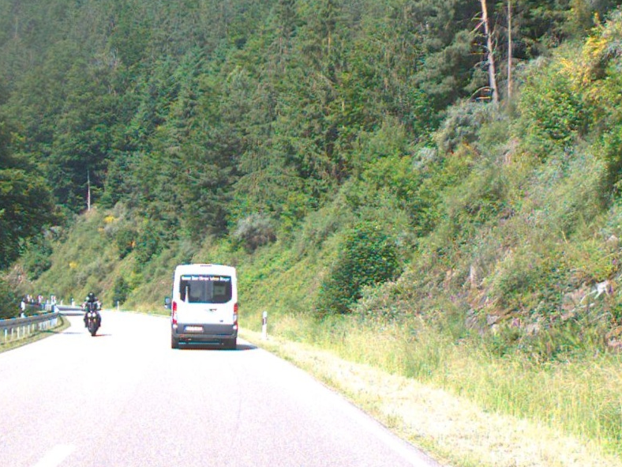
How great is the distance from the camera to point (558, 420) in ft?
50.6

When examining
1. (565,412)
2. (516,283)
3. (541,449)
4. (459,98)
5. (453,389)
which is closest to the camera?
(541,449)

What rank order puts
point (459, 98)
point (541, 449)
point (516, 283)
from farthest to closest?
point (459, 98) → point (516, 283) → point (541, 449)

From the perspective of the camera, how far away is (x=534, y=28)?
8059cm

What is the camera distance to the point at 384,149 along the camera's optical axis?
7596cm

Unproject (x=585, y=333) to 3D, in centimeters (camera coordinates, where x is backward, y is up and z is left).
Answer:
(-2270, -169, -483)

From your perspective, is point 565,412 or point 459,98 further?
point 459,98

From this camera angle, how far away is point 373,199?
6647 cm

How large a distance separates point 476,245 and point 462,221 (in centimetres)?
852

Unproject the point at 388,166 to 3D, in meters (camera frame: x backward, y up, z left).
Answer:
(-70.21, 3.49, -4.24)

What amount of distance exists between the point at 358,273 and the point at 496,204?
7.97m

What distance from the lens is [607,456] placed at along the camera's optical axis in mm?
13128

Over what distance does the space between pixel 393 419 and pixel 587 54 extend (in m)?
27.0

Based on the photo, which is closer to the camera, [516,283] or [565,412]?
[565,412]

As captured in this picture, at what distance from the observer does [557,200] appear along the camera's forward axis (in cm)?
3404

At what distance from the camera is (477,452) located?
1273cm

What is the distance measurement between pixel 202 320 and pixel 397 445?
78.8 ft

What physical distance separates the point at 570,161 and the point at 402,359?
10826mm

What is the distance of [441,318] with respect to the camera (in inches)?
1441

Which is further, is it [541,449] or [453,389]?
[453,389]

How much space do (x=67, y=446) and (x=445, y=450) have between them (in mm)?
3876

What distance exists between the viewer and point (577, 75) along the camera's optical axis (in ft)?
136

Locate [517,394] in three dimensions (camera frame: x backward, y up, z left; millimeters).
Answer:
(-17920, -2147, -2881)
